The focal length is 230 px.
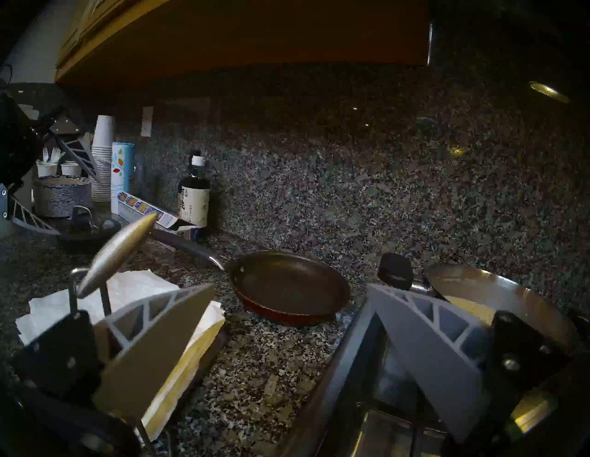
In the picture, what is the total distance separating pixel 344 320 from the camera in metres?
0.359

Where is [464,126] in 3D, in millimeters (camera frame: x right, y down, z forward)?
(307, -178, 346)

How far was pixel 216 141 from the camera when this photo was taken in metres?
0.613

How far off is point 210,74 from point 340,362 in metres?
0.747

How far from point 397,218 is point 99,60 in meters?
0.907

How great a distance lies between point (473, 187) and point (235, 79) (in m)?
0.600

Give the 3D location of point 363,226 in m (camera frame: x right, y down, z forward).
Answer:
(0.151, -0.001, 0.461)

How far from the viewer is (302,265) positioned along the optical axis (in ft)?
1.521

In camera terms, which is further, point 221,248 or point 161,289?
point 221,248

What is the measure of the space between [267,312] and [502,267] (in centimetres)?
42.4

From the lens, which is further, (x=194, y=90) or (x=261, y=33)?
(x=194, y=90)

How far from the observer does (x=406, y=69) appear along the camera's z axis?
0.373 metres

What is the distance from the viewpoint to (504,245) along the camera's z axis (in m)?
0.343

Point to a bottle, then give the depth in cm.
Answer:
[193,197], 53.4 cm

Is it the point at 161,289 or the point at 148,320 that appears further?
the point at 161,289

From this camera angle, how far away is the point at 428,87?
0.362m

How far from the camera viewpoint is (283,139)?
20.34 inches

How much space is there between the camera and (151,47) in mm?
450
